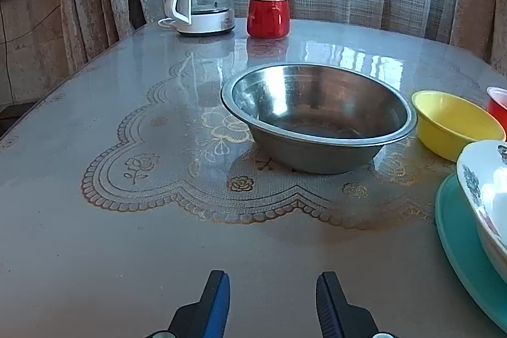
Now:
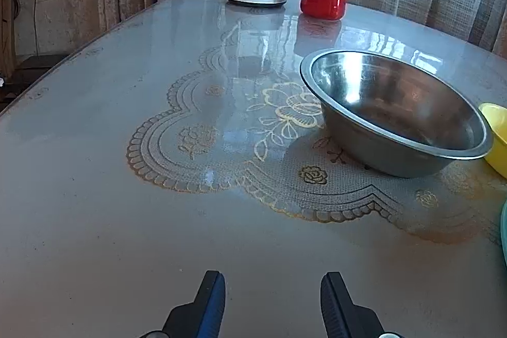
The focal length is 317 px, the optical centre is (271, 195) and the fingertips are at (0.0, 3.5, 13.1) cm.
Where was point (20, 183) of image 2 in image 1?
out of view
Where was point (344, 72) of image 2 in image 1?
[268, 87]
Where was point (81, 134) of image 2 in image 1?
[45, 173]
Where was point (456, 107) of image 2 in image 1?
[381, 98]
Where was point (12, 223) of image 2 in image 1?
out of view
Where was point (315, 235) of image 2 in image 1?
[237, 236]
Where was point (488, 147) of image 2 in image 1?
[410, 130]
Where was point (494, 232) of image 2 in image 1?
[429, 212]
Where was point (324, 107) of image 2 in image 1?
[246, 123]
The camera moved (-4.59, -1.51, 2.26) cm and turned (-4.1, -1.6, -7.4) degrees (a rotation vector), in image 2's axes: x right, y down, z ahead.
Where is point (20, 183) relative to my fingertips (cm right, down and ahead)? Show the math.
Match in image 1: out of view, so can't triangulate
Depth ~ 19.0 cm
Right of the camera ~ -19.7 cm
Down from the camera ~ -0.9 cm
Offset = (right, down, depth) - fingertips = (-19.7, -0.9, 19.0) - (0.0, 3.5, 13.1) = (-19.7, -4.4, 5.9) cm
Would closing now pinch that exact spot? no
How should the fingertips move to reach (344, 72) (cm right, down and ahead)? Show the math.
Match in image 1: (268, 87)
Lens distortion: too large to triangulate
Depth ~ 28.0 cm
Right of the camera ~ 7.0 cm
Down from the camera ~ -11.7 cm
Offset = (right, down, depth) - fingertips = (7.0, -11.7, 28.0) - (0.0, 3.5, 13.1) = (7.0, -15.2, 14.9) cm
Would closing now pinch that exact spot? no
